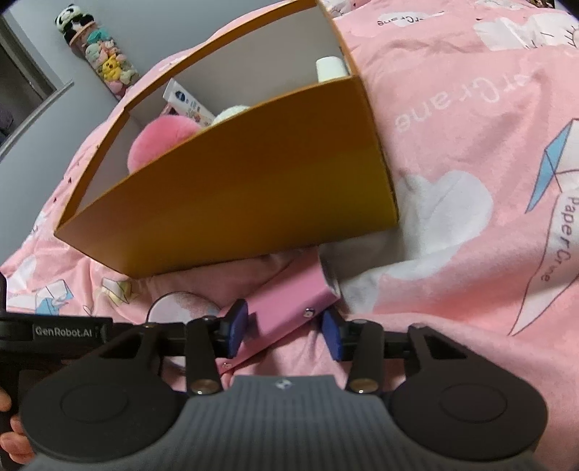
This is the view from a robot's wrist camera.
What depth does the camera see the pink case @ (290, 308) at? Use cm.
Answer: Roughly 13.9 centimetres
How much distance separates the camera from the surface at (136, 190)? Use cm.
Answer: Roughly 15.0 centimetres
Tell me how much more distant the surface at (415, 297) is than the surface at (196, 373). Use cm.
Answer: Roughly 6.2 centimetres
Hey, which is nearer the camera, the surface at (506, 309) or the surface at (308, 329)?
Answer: The surface at (506, 309)
